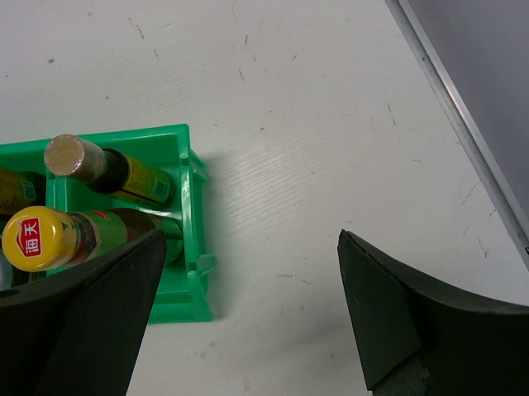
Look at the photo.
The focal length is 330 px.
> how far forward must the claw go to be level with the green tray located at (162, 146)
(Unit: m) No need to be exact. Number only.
0.15
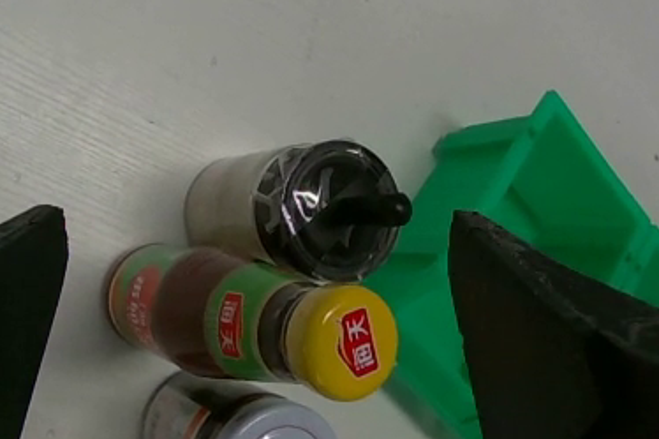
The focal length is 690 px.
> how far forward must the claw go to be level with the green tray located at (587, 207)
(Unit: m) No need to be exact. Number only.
0.18
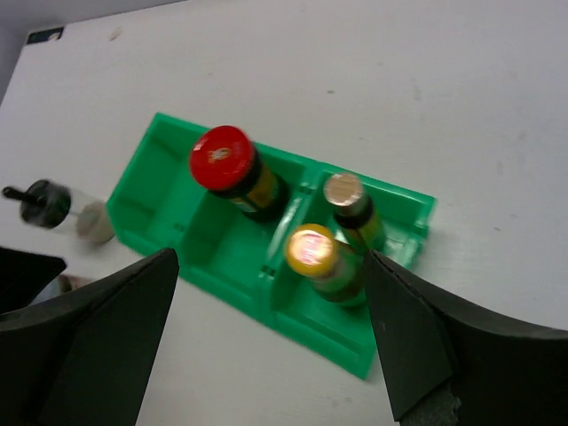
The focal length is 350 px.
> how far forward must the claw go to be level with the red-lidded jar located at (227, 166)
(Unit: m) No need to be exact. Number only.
0.16
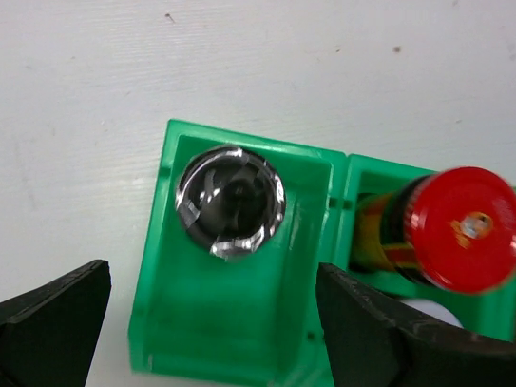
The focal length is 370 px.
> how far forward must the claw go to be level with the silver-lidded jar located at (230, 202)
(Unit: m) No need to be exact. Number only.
0.06
